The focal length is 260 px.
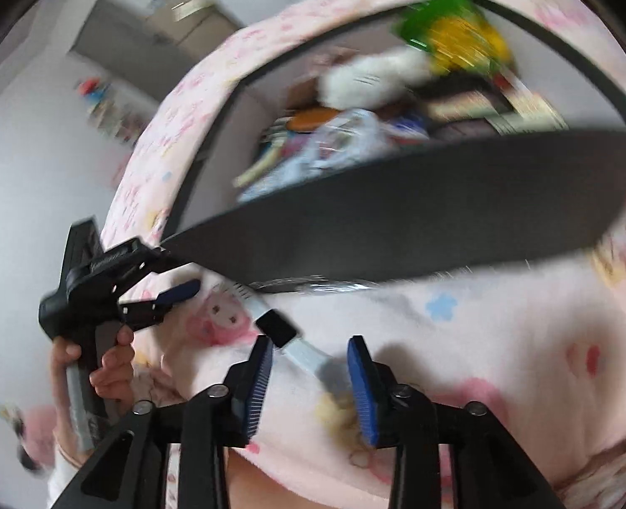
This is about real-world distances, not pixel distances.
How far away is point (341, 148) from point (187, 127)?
18.79 inches

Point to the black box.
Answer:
(396, 223)

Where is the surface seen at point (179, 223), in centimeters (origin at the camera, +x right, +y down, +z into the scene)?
(-10.2, -2.5, 17.8)

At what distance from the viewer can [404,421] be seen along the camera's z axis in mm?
61

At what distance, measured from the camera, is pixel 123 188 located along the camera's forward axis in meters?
0.873

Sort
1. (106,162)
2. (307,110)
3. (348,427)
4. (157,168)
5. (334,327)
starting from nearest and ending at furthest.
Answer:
(348,427) < (334,327) < (307,110) < (157,168) < (106,162)

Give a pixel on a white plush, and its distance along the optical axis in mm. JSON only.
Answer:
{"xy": [366, 81], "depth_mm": 168}

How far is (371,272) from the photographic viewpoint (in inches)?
6.42

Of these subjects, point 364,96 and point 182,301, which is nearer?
point 364,96

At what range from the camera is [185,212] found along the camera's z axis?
0.185m

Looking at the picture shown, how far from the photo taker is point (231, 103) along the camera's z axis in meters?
0.250

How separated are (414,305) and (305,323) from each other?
0.266 ft

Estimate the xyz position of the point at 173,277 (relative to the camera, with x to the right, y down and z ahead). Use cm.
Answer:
(-18.6, 2.8, 30.9)

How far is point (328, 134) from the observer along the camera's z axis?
0.593 ft

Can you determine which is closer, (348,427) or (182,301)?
(348,427)

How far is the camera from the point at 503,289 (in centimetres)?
12.2

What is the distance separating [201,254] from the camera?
0.169m

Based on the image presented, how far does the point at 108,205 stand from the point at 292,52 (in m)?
2.367

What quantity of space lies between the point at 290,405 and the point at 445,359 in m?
0.108
